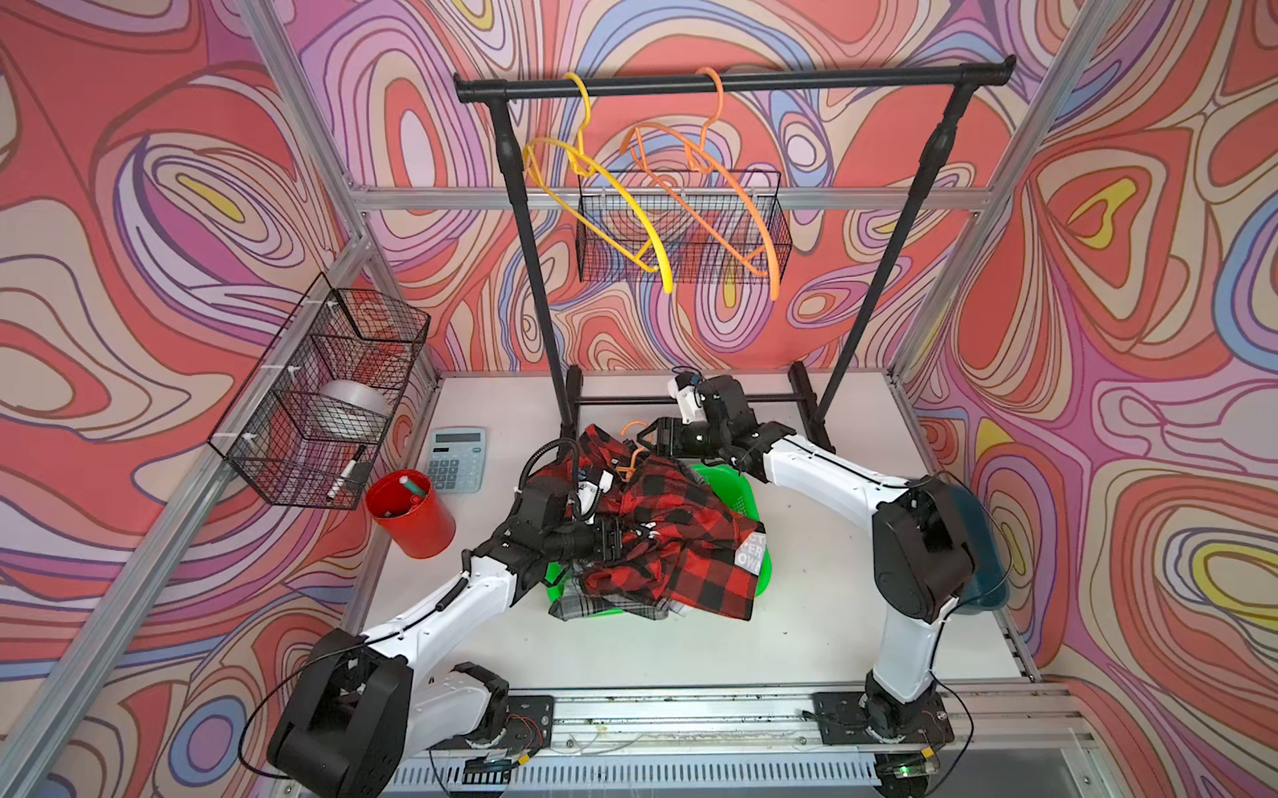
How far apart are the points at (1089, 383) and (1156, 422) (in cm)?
11.0
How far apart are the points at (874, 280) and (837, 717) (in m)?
0.70
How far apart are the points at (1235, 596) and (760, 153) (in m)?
0.88
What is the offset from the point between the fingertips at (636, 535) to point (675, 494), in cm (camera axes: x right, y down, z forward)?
6.8, -6.9, 0.5
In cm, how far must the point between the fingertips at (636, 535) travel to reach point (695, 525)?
10.8
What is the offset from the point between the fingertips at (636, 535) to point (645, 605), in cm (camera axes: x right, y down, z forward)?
1.5, 8.5, -8.5
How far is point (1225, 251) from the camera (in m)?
0.56
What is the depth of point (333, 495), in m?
0.71
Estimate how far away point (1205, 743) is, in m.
0.59
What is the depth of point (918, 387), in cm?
119.7
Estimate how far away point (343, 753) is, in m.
0.40
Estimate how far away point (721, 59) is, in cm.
77.4
